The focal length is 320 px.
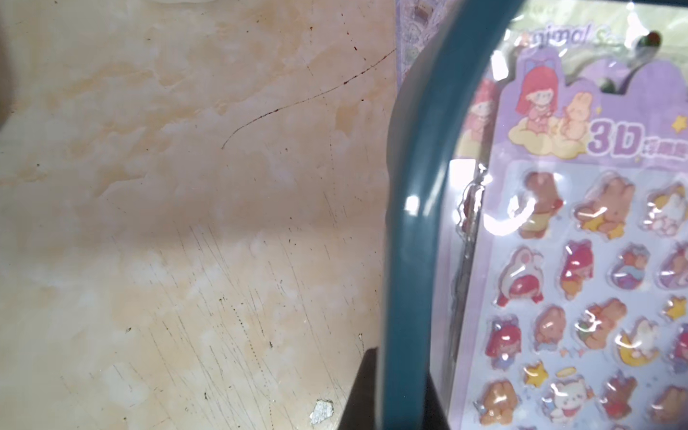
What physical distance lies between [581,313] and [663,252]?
0.103ft

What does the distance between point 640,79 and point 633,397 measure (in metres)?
0.11

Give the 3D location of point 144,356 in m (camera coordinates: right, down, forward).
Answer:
(-0.106, 0.070, 0.197)

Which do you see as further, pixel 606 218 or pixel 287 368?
pixel 287 368

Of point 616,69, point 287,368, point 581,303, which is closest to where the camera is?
point 616,69

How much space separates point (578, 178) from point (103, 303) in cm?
23.2

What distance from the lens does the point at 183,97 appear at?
206 mm

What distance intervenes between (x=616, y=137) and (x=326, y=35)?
182mm

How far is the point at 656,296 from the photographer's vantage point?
97 millimetres

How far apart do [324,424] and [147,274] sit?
0.13 m

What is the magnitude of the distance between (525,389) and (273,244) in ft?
0.48

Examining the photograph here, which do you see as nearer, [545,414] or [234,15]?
[545,414]

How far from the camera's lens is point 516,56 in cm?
7.3

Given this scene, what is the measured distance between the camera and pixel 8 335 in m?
0.20

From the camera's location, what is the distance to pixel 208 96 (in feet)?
0.68

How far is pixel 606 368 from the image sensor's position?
0.11 m

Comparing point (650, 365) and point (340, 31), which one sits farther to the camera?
point (340, 31)

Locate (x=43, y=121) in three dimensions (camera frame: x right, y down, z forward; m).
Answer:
(-0.167, -0.050, 0.203)

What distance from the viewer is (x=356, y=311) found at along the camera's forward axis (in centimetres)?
20.0

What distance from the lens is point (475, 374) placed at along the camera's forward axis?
103 millimetres

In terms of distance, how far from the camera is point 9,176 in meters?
0.20

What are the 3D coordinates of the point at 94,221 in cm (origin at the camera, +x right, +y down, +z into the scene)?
(-13.6, 0.2, 20.1)

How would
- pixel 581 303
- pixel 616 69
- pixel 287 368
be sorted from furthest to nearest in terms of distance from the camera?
pixel 287 368, pixel 581 303, pixel 616 69
